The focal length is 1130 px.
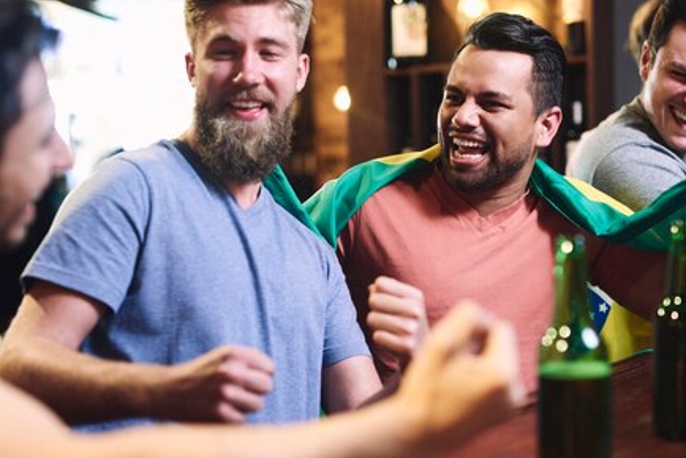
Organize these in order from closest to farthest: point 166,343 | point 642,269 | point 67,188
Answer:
point 166,343 → point 642,269 → point 67,188

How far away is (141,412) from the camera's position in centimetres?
157

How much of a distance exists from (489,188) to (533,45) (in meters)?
0.35

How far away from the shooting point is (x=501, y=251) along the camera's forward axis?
2.47 metres

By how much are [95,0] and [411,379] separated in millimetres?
6998

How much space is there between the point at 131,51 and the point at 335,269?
581 cm

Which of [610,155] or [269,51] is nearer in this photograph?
[269,51]

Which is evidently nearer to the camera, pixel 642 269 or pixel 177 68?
pixel 642 269

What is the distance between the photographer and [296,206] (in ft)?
7.40

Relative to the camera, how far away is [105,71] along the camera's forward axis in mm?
7569

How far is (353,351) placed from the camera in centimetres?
221

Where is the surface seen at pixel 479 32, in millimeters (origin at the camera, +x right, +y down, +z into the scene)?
(312, -449, 2562)

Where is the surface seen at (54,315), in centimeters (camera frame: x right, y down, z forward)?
(-46, 14, 182)

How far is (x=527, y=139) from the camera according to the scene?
8.28 feet

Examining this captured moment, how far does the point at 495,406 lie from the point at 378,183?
5.27 ft

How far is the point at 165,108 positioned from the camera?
788 cm

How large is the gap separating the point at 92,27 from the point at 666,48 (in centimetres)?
533

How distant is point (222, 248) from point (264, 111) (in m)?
0.32

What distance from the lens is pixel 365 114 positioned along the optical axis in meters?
4.84

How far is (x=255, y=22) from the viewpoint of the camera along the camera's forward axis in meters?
2.15

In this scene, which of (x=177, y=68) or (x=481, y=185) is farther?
(x=177, y=68)

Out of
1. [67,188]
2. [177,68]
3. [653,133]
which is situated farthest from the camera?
[177,68]

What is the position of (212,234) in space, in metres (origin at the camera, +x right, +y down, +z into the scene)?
(-0.23, 0.01, 2.03)
